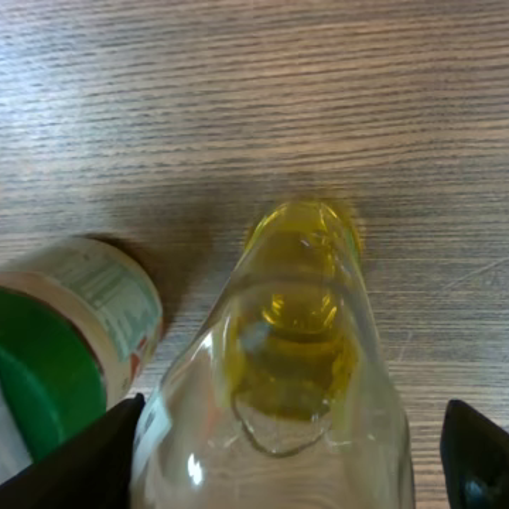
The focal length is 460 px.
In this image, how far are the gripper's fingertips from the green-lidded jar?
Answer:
about 3 inches
